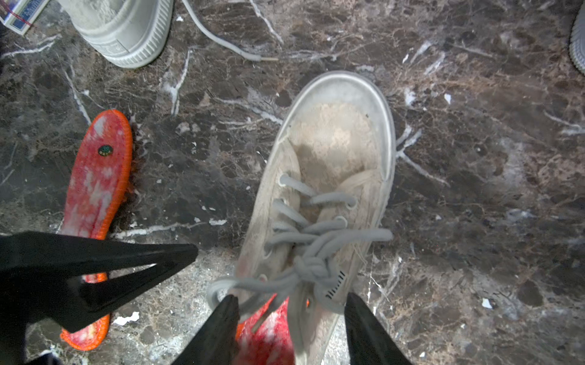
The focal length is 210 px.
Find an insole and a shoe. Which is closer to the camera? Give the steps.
Insole: at (98, 183), depth ≈ 21.6 cm
Shoe: at (330, 218), depth ≈ 12.6 cm
Comparison: 12.6 < 21.6
Answer: shoe
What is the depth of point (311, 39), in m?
0.204
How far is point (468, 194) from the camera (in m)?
0.167
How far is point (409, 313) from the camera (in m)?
0.166
